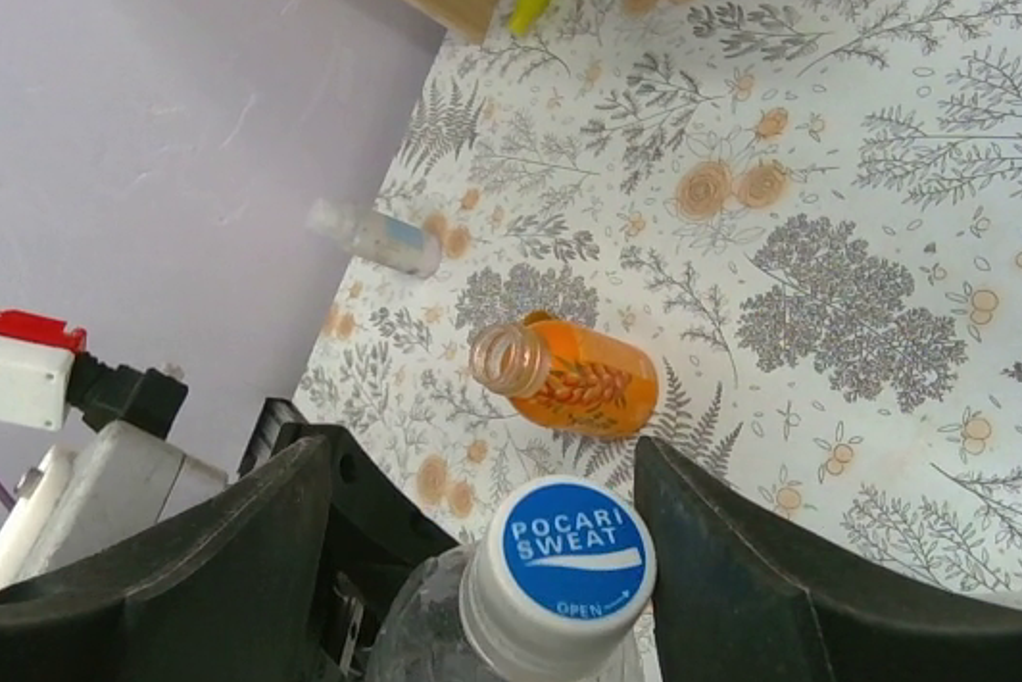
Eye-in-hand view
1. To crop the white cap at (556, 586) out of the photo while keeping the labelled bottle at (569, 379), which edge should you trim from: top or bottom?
Bottom.
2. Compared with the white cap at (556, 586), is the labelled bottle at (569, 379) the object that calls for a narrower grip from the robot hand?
No.
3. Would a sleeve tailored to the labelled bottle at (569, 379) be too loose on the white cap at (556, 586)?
Yes.
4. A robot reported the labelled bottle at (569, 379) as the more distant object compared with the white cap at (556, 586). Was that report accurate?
Yes.
